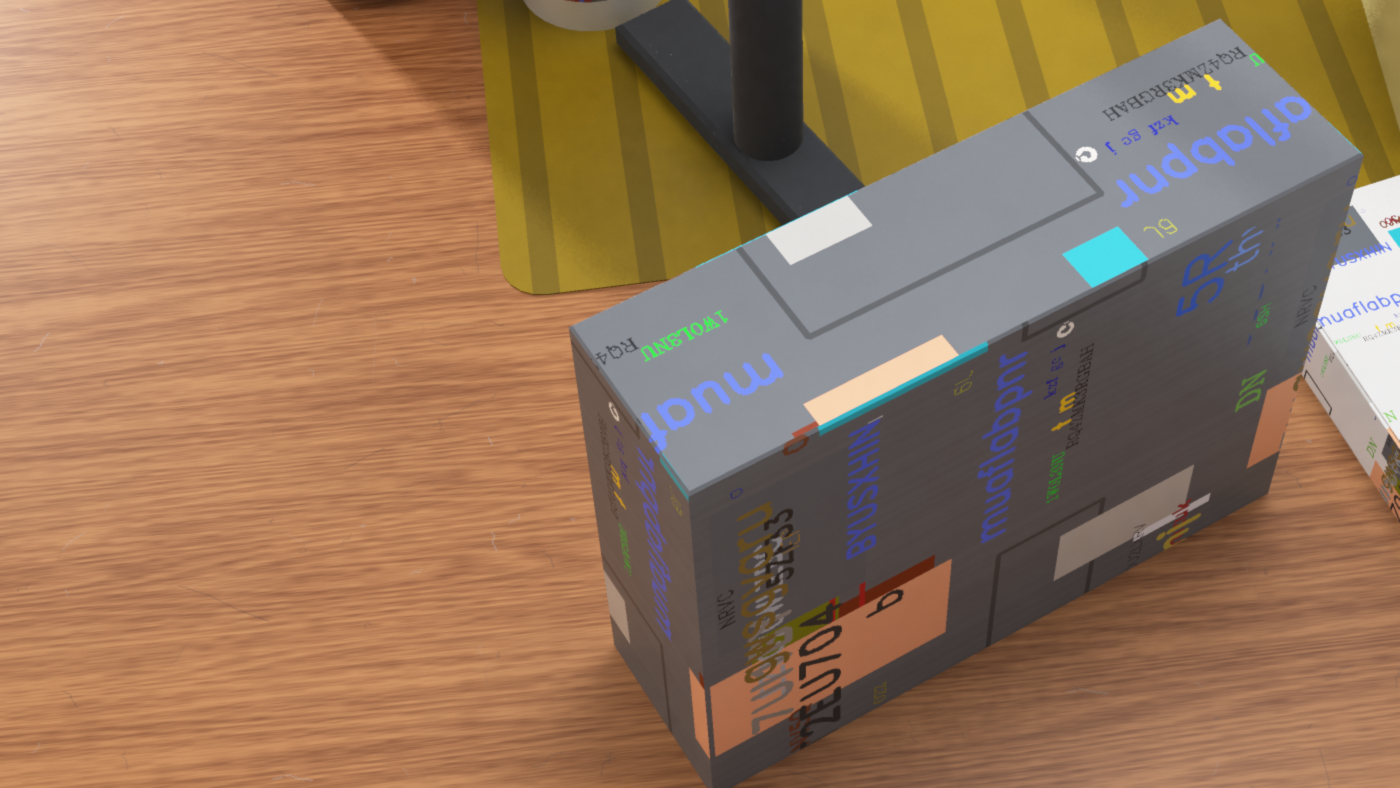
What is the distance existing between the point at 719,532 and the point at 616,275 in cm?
24.2

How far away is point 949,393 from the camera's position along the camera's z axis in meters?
0.568

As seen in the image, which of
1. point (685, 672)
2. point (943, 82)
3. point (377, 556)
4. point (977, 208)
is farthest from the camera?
point (943, 82)

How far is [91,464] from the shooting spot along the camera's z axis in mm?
747

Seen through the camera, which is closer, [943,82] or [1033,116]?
[1033,116]

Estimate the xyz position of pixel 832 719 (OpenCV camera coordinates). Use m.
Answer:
(0.039, 0.096, 0.670)

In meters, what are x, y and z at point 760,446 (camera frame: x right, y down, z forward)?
(0.015, 0.013, 0.545)

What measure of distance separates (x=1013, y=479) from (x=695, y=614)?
0.328 ft

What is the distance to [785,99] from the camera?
0.775 m

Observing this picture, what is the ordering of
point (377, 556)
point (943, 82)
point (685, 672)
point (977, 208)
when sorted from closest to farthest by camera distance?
point (977, 208) → point (685, 672) → point (377, 556) → point (943, 82)

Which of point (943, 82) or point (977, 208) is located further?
point (943, 82)

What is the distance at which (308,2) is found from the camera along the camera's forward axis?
87.4 cm

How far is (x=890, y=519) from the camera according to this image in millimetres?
599

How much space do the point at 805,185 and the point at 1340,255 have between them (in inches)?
7.15

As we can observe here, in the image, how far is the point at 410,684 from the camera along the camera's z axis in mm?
693

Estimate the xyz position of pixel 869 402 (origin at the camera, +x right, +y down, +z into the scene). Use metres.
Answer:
(0.041, 0.002, 0.552)

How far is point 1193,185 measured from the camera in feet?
1.931

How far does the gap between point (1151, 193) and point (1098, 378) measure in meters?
0.052

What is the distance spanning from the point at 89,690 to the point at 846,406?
28.1cm

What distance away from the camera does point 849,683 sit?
25.91 inches

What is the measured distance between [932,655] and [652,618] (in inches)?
3.70

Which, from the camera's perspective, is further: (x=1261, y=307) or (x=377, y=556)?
(x=377, y=556)

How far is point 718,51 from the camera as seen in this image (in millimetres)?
831
